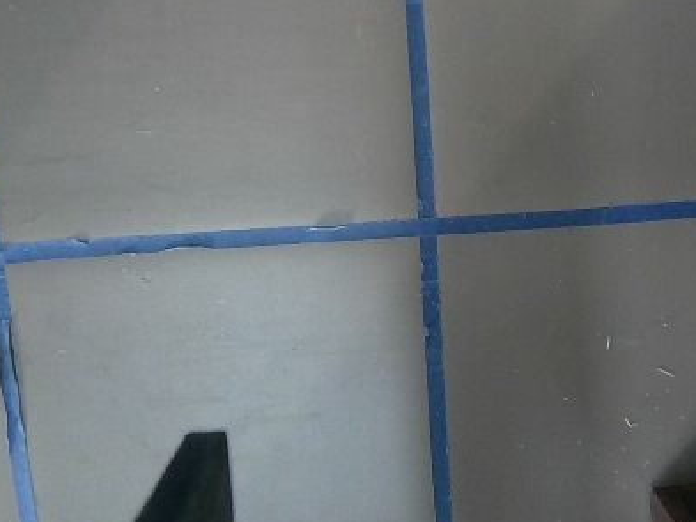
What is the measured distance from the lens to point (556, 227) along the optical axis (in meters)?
0.442

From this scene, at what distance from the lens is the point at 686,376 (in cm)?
45.2

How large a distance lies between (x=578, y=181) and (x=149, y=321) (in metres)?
0.245

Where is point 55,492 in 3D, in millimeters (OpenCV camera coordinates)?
(-163, 130, 484)

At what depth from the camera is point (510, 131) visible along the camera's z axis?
43.4 centimetres

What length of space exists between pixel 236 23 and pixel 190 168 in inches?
3.15

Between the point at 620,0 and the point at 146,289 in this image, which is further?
the point at 146,289

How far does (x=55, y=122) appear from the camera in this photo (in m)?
0.447

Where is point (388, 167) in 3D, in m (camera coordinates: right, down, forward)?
(0.022, -0.050, 0.441)

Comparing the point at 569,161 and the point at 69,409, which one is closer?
the point at 569,161

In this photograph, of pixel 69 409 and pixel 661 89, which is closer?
pixel 661 89

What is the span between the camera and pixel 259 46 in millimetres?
435

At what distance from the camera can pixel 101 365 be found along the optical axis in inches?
18.47

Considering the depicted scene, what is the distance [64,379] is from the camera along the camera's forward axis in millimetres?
472

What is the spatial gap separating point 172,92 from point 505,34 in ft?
0.581

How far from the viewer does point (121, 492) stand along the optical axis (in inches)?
18.97

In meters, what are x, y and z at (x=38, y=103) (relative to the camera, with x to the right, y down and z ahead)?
(-0.161, -0.083, 0.446)

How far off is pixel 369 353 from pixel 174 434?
118 mm

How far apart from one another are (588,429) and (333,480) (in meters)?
0.147

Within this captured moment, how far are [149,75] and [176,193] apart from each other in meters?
0.063

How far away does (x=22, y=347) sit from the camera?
0.470 meters
